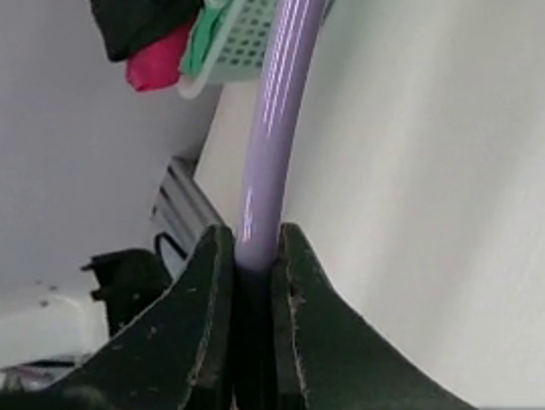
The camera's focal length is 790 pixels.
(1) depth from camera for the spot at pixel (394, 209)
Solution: 58.7 centimetres.
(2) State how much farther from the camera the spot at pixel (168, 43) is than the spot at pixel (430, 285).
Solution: 15.2 centimetres.
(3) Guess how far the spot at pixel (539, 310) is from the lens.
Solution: 45.6 centimetres.
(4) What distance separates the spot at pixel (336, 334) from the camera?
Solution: 9.7 centimetres.
